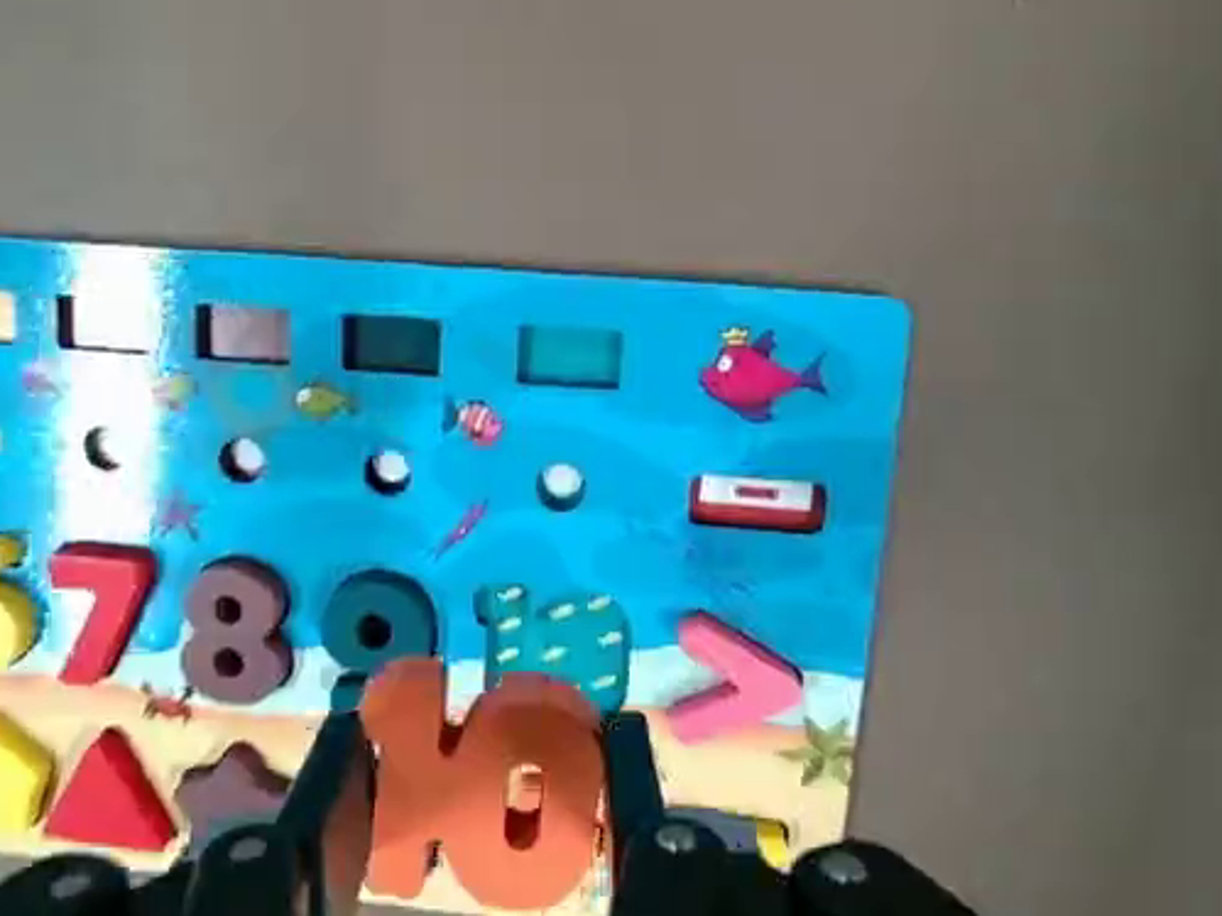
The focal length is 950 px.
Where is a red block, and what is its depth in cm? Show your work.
Pixel: (108, 807)
Edges: (73, 776), (174, 837)
Apparent size = √((174 - 73)² + (837 - 776)²) = 118 px
Real size ≈ 3.3 cm
Distance = focal length · real size / apparent size = 950 · 3.3 / 118 = 26.6 cm
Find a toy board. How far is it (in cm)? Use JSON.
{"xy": [113, 513], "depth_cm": 25.6}
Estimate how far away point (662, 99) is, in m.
0.226
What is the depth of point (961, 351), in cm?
22.9
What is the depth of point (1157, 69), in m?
0.213
